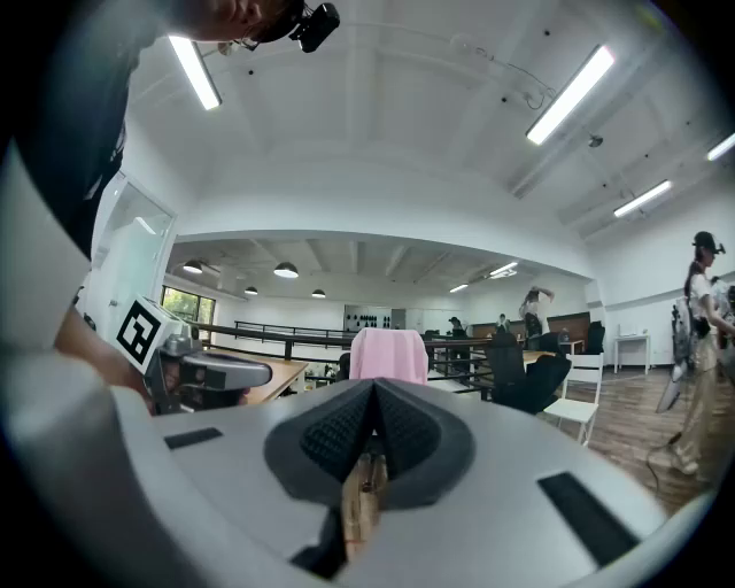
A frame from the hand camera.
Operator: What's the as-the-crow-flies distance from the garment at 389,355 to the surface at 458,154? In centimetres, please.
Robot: Straight line: 316.0 centimetres.
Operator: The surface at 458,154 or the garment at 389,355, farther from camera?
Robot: The surface at 458,154.
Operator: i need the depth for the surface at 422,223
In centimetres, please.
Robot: Roughly 209.6 centimetres.
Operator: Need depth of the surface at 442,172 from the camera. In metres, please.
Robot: The camera is 2.361 metres from the surface at 442,172.
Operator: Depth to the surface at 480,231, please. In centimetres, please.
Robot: That's 218.2 centimetres.
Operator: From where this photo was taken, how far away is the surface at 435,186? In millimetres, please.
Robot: 2281 millimetres.
